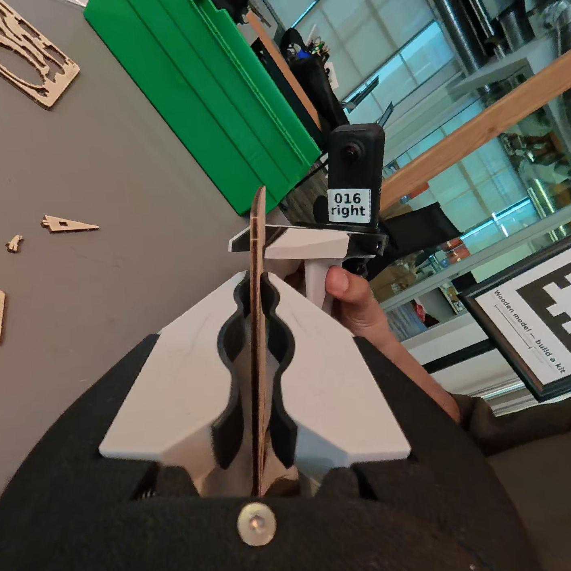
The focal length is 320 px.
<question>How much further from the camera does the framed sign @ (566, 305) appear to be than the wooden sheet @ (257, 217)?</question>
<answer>about 528 mm</answer>
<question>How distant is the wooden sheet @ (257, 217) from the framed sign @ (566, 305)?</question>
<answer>about 750 mm</answer>
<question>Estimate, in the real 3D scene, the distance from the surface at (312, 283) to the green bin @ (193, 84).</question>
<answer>about 280 mm</answer>
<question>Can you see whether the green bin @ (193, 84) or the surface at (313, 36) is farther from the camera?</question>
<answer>the surface at (313, 36)</answer>
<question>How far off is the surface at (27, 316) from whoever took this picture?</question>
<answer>about 146 mm</answer>
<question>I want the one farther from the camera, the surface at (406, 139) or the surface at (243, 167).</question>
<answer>the surface at (406, 139)</answer>
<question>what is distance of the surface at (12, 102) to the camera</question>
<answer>about 207 mm</answer>
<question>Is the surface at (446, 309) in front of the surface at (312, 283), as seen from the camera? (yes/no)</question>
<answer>no</answer>
